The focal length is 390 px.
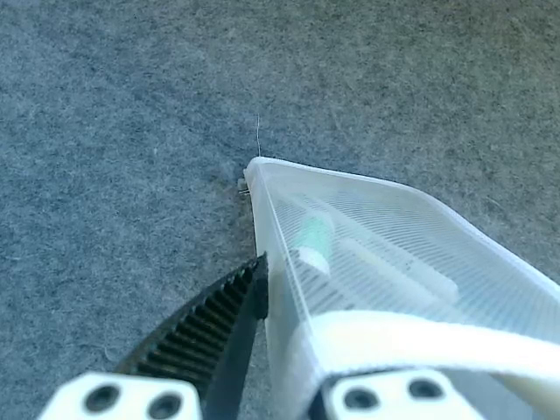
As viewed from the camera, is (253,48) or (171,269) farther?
(253,48)

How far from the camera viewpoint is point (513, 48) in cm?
32.0

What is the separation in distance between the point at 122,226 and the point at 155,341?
183 mm

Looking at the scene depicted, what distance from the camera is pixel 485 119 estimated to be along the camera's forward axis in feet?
0.992

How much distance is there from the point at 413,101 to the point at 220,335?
0.259m

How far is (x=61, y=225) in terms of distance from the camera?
0.259m

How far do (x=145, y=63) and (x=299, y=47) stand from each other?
0.116 meters

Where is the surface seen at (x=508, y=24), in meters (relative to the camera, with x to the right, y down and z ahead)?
(0.189, -0.154, 0.325)

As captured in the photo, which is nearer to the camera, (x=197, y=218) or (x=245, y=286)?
(x=245, y=286)

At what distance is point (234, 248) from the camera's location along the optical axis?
0.265 m

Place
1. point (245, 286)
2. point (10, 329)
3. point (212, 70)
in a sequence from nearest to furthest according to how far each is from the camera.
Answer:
point (245, 286)
point (10, 329)
point (212, 70)

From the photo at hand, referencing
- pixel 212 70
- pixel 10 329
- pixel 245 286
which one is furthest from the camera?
pixel 212 70

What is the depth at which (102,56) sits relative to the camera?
11.41 inches

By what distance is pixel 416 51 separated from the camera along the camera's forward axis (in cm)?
31.2

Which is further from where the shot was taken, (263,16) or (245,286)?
(263,16)

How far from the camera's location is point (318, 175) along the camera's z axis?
0.887ft

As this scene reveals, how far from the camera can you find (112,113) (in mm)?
280

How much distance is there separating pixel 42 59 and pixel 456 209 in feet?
1.040

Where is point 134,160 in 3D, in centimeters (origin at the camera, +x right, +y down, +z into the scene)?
(-10.0, -3.5, 27.3)

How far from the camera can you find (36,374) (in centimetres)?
23.8

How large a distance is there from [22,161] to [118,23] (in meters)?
0.123

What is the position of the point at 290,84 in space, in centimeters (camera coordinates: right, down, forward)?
(0.8, -9.5, 29.6)

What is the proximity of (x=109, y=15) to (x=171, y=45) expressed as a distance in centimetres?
5.3
